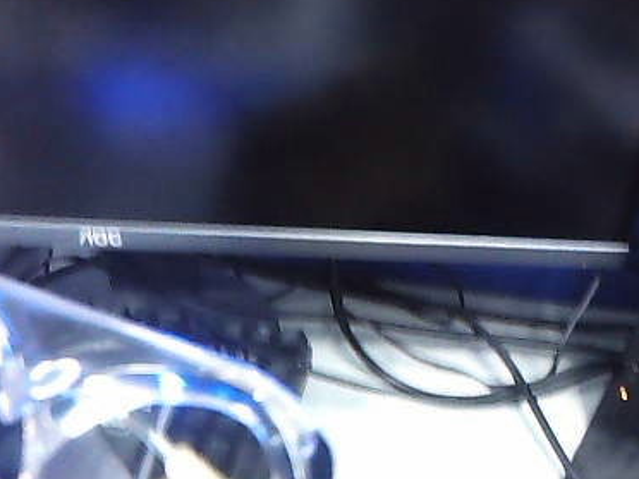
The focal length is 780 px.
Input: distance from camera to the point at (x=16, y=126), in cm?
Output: Somewhere near 42.7cm.
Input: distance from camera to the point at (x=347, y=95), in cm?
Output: Somewhere near 41.2cm.
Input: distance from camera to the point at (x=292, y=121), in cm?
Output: Somewhere near 42.1cm.
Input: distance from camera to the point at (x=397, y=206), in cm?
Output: Somewhere near 45.0cm.
